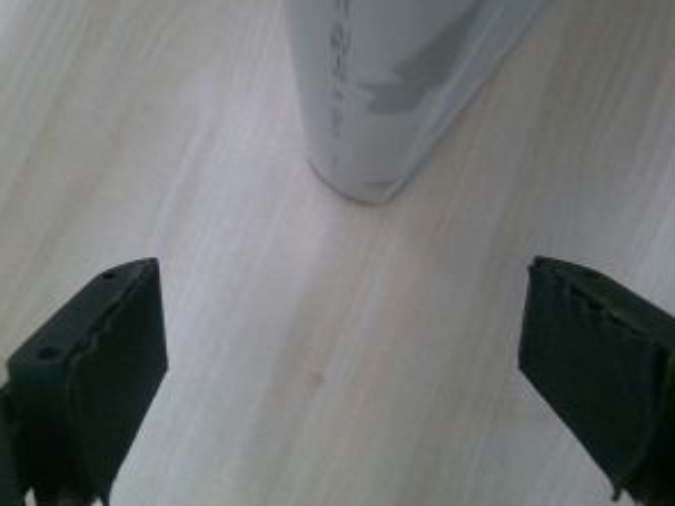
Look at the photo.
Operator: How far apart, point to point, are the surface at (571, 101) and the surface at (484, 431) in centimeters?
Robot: Somewhere around 13.0 centimetres.
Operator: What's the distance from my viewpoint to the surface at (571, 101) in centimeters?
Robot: Its depth is about 19.9 centimetres.
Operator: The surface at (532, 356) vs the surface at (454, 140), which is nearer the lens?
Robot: The surface at (532, 356) is in front.
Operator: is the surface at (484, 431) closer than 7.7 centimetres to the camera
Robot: No
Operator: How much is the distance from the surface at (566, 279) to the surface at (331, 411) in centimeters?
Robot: That's roughly 11.5 centimetres.
